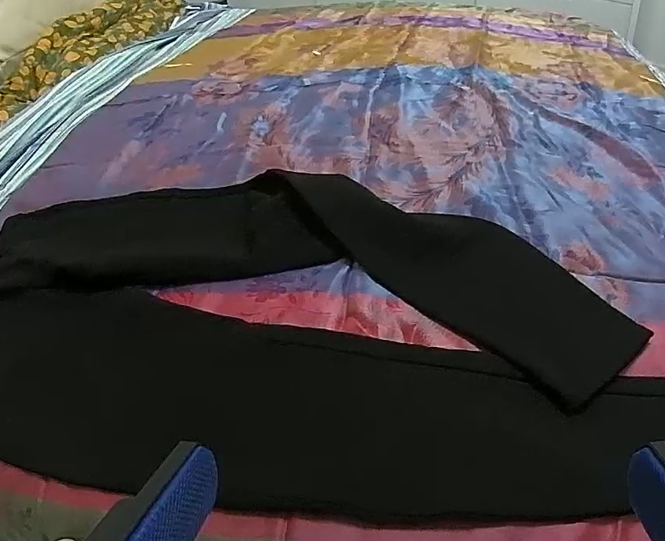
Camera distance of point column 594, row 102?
0.768 meters
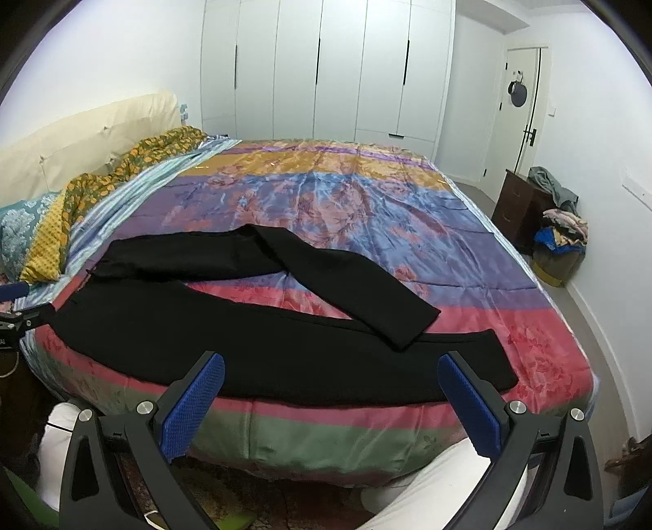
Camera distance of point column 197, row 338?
0.342 meters
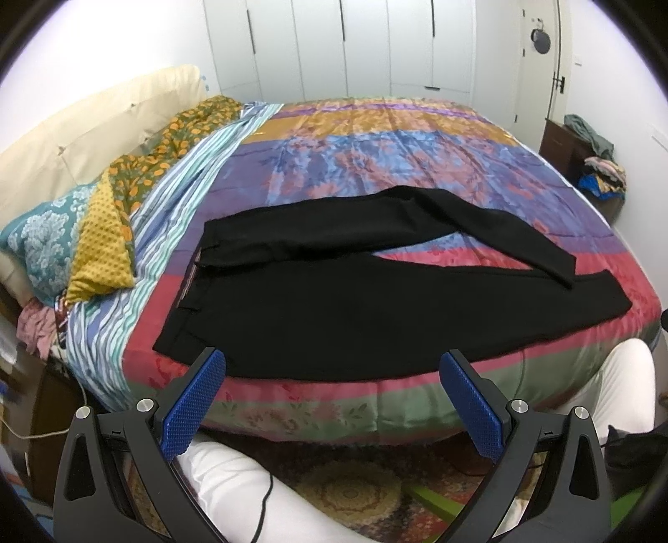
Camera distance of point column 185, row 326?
0.366 meters
